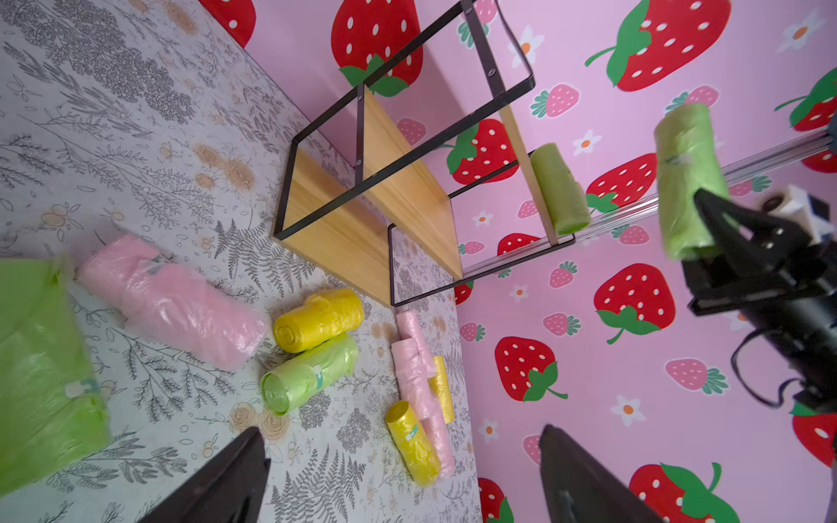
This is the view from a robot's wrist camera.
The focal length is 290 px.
Ignoring sideways offset, the plain green roll at (562, 191) is ahead of the fingertips along the gripper's axis by 14.3 inches.
In the photo, the plain green roll at (562, 191) is found to the right of the gripper.
